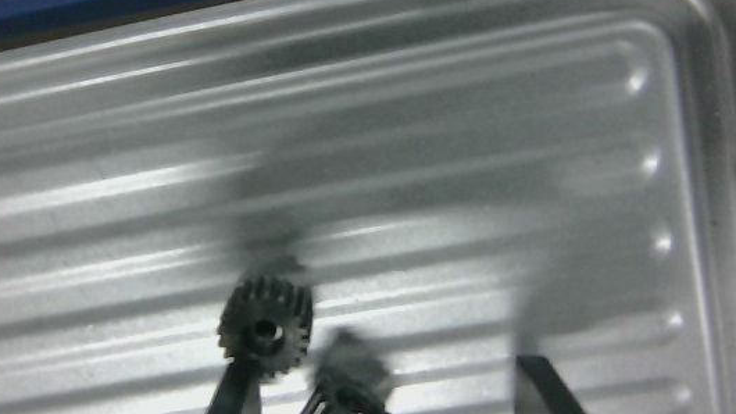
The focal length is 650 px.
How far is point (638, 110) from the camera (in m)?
0.144
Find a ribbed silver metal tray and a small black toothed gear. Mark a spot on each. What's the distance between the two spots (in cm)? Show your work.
Ribbed silver metal tray: pixel (510, 150), depth ≈ 14.6 cm
Small black toothed gear: pixel (267, 317), depth ≈ 14.4 cm
Offset in the image plane ≈ 6.6 cm
Depth offset = 14.6 - 14.4 = 0.2 cm
Straight-line distance = √(offset in the image plane² + depth offset²) = √(6.6² + 0.2²) = 6.6 cm
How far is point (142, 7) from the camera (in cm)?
14.7
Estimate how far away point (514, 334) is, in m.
0.152
